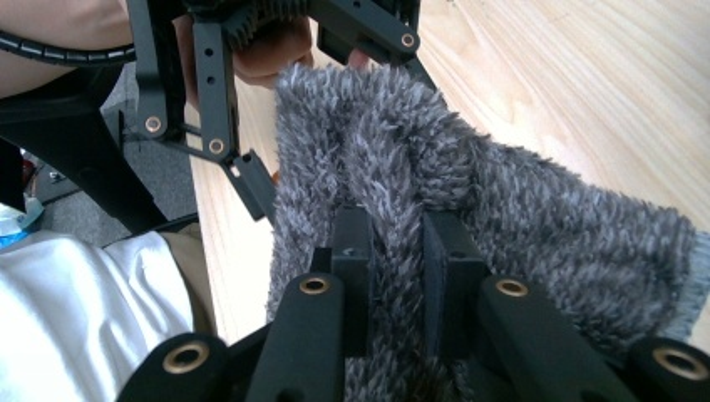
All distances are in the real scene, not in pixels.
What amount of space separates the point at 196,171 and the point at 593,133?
29.4 cm

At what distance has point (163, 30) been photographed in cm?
13.1

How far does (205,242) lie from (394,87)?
218 mm

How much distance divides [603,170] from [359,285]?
0.232 m

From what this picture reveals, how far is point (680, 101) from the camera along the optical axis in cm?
24.8

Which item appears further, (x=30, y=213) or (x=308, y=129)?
(x=30, y=213)

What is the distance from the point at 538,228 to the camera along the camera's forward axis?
8.6 cm

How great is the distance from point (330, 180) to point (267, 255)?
17.1 cm

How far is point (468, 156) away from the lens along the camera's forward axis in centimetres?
8.5

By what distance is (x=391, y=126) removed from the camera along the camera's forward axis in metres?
0.083

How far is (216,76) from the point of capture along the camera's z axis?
132 mm

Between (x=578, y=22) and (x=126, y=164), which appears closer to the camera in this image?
(x=578, y=22)

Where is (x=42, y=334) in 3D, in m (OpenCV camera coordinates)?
(-0.231, 0.099, 0.268)

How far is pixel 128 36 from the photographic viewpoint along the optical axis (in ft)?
0.761

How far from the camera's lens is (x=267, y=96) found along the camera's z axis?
1.040ft

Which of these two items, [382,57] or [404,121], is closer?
[404,121]

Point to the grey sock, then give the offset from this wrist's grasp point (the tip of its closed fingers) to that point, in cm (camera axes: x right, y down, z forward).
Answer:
(394, 252), offset (0.0, 0.5, -3.1)

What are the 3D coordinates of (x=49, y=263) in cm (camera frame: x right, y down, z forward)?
(-28.0, 5.8, 33.1)
